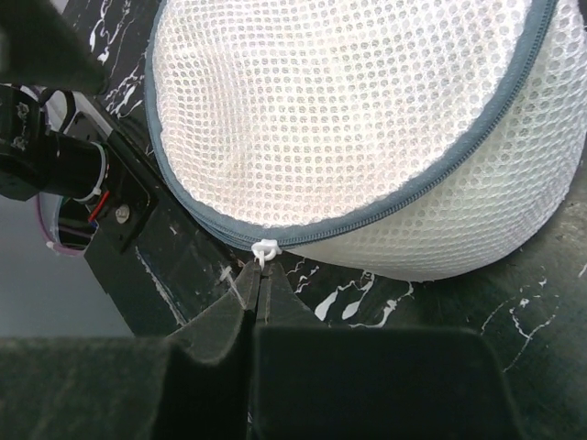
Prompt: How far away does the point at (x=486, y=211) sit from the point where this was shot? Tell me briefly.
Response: The point at (x=486, y=211) sits 14.8cm from the camera.

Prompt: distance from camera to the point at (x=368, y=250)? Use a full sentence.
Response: Relative to the camera, the point at (x=368, y=250) sits at a depth of 15.4cm.

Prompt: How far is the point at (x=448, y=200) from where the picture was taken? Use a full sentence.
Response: In this image, the depth of the point at (x=448, y=200) is roughly 14.1cm.

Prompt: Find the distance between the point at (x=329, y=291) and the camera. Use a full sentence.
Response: In this image, the depth of the point at (x=329, y=291) is roughly 26.3cm.

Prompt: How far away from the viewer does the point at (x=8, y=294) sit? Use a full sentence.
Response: Judging by eye, the point at (x=8, y=294) is 50.6cm from the camera.

